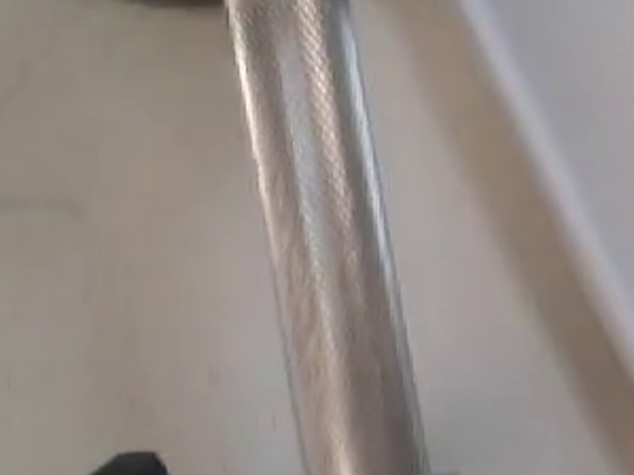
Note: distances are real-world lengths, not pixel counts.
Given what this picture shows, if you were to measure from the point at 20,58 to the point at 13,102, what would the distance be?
0.011 meters

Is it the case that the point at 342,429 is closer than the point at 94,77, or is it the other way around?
the point at 342,429

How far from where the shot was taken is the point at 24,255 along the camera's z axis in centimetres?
24.5

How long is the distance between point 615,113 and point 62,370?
165 mm

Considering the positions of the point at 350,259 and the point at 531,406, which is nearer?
the point at 350,259

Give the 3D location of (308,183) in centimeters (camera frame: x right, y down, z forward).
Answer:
(-0.2, -1.0, 20.0)

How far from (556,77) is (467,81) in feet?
0.095

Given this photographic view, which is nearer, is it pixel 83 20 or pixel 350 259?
pixel 350 259

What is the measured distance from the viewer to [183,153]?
10.32 inches

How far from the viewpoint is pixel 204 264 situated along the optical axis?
25.9 centimetres

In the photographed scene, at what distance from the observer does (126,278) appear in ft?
0.828

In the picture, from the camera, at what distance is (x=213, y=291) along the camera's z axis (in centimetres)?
25.9

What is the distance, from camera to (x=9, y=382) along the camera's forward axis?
24.0 cm

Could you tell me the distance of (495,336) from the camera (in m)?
0.273

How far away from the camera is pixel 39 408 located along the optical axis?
0.791ft

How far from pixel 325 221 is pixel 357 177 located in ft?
0.038

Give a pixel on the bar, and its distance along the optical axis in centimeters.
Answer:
(323, 240), 19.9 centimeters

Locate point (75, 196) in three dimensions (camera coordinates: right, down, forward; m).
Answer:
(-0.055, -0.009, 0.252)
